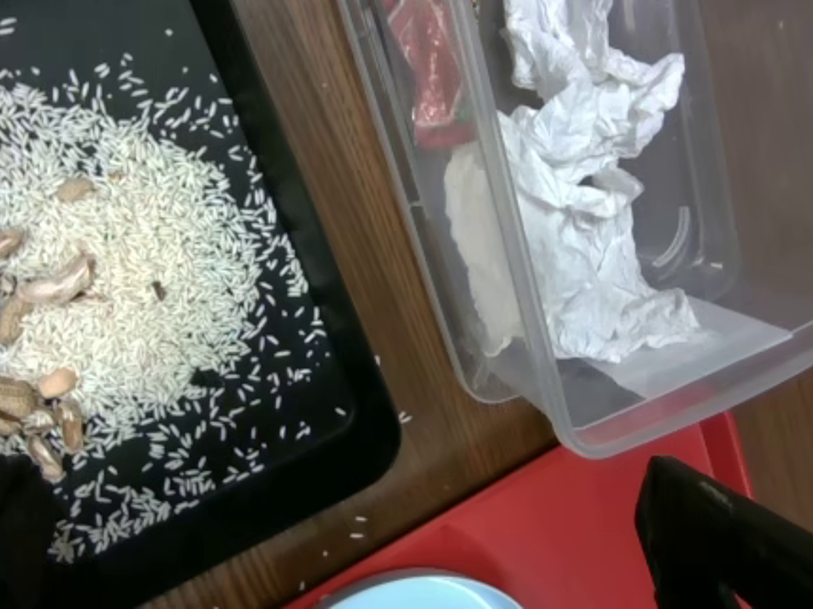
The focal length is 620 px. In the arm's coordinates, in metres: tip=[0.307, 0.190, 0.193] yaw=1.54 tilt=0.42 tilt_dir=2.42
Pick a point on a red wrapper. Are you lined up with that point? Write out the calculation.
Red wrapper: at (420, 23)
Spot straight below the gripper: (225, 282)
Gap right in the picture ≈ 0.089 m
Gap up in the picture ≈ 0.121 m
Picture right, in the arm's axes = (cos(yaw), sin(yaw)) = (cos(1.54), sin(1.54)) = (0.031, 1.000)
Picture up, in the arm's axes = (-sin(yaw), cos(yaw)) = (-1.000, 0.031)
Move = gap right × picture right + gap up × picture up = 0.089 × (0.031, 1.000) + 0.121 × (-1.000, 0.031) = (-0.118, 0.093) m
New position = tip + move = (0.307, 0.190) + (-0.118, 0.093) = (0.189, 0.283) m
Length of the move = √((-0.118)² + 0.093²) = 0.150 m
Lined up (within 0.02 m)? 0.150 ≥ 0.02, so no
